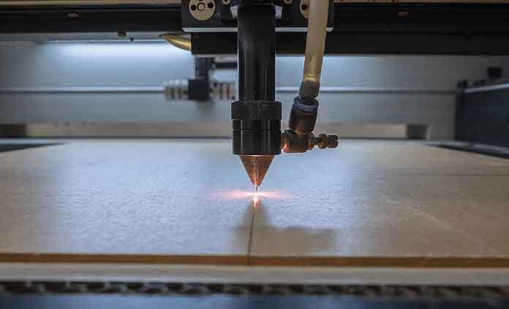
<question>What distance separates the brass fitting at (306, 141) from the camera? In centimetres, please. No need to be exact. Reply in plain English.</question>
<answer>In this image, the depth of the brass fitting at (306, 141) is roughly 33 centimetres.</answer>
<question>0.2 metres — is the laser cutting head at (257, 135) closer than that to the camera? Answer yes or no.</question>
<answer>no</answer>
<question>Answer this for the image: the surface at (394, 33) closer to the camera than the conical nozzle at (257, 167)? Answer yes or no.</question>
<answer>no</answer>
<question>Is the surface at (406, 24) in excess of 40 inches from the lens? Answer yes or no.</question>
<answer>no</answer>
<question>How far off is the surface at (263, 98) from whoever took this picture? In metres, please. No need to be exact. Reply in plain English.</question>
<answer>The surface at (263, 98) appears at a camera distance of 0.31 metres.</answer>
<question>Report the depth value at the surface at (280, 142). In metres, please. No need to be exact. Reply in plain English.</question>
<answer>The surface at (280, 142) sits 0.31 metres from the camera.</answer>
